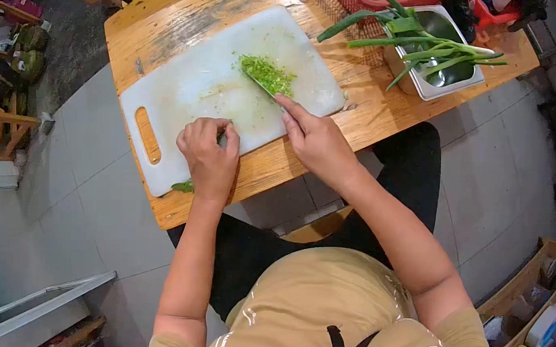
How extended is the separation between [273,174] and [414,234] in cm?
25.0

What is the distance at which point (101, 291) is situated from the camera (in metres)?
1.111

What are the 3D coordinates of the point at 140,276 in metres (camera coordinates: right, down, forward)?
(-0.751, 0.577, 1.143)

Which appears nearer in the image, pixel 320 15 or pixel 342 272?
pixel 342 272

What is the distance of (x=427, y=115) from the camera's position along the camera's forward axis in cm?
41.2

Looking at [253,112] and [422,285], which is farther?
[253,112]

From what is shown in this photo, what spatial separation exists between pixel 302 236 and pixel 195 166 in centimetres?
31.2

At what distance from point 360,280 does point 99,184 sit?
1390 millimetres

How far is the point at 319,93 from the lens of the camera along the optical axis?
410 mm

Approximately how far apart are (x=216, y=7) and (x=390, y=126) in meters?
0.435

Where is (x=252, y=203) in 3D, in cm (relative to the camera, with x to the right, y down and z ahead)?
(-10.8, 12.7, 106.1)

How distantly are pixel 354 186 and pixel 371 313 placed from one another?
173mm

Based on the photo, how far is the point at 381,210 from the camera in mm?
310

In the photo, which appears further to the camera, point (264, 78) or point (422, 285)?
point (264, 78)

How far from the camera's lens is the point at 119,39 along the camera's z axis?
459 millimetres

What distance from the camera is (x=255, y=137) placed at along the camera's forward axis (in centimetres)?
42.2

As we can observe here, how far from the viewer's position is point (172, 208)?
0.440m

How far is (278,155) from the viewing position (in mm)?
427

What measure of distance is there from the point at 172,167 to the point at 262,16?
1.157 ft

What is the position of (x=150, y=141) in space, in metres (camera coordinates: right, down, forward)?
(-0.249, -0.066, 0.441)

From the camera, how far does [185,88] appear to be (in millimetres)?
436
